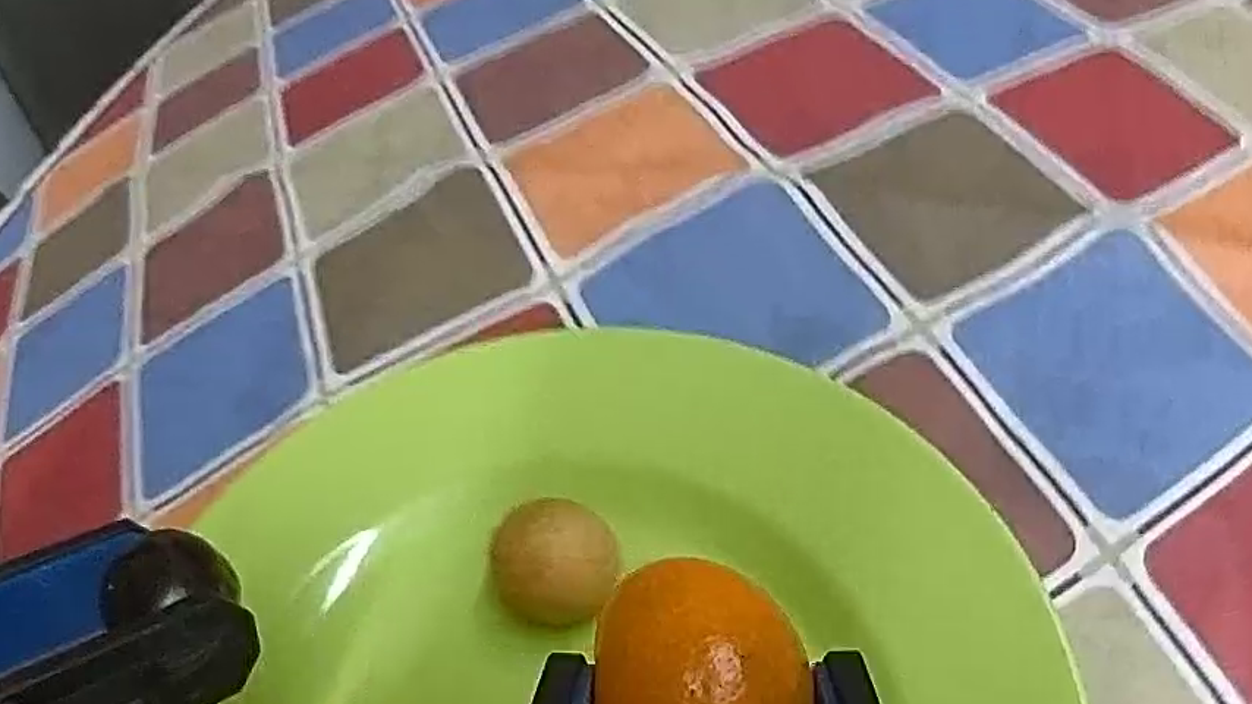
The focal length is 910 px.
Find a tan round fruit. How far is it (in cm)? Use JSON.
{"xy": [554, 562], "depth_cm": 17.6}
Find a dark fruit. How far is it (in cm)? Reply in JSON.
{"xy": [185, 569], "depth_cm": 13.6}
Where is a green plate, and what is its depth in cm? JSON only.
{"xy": [837, 481], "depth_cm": 18.6}
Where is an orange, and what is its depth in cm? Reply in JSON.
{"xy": [705, 687], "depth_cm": 10.6}
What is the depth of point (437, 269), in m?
0.271
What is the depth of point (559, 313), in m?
0.250
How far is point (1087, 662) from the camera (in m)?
0.170
